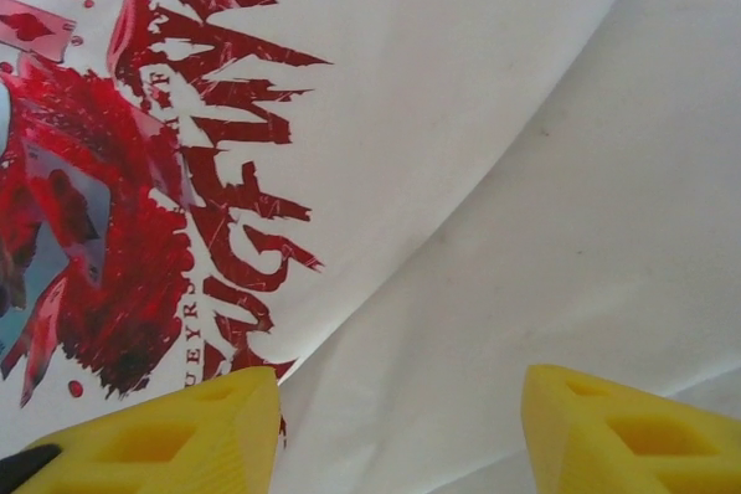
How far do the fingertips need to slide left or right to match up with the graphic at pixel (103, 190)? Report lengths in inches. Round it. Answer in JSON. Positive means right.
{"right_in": -5}
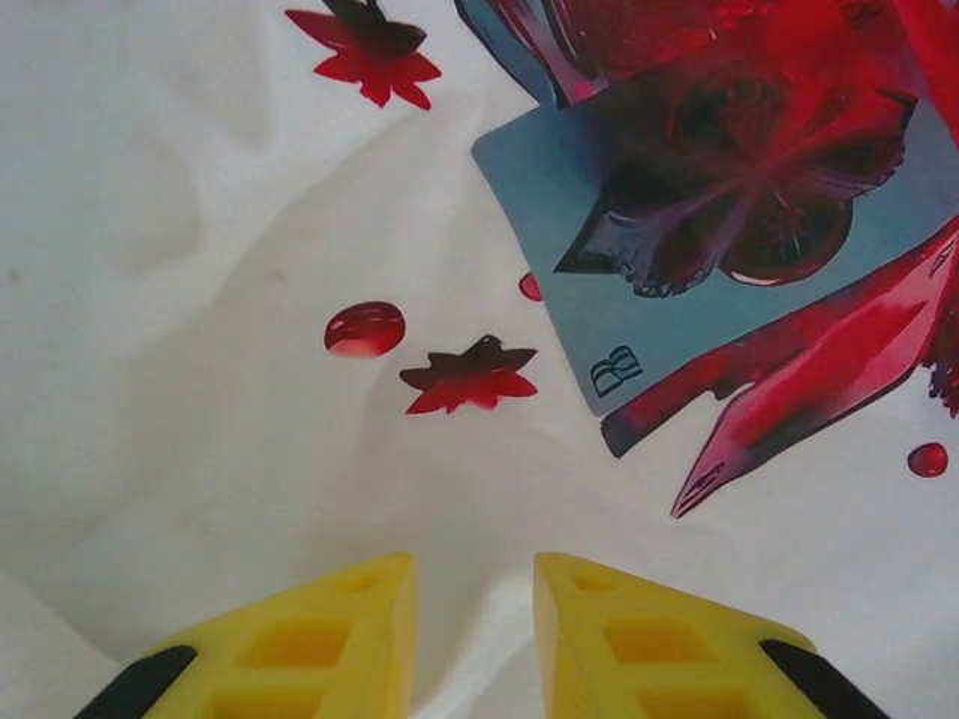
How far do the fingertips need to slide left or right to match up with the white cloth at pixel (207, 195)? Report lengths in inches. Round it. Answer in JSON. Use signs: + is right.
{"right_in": -2}
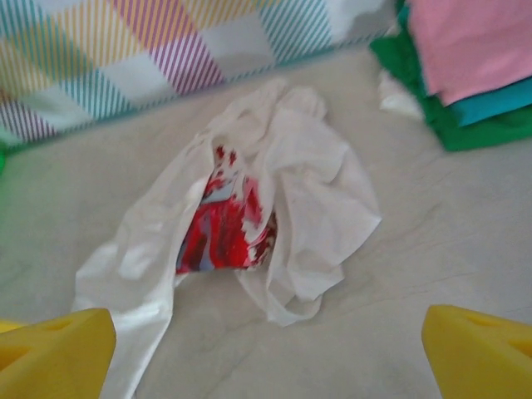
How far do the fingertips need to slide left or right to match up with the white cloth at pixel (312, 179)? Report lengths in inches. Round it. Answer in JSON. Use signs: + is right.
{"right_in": 2}
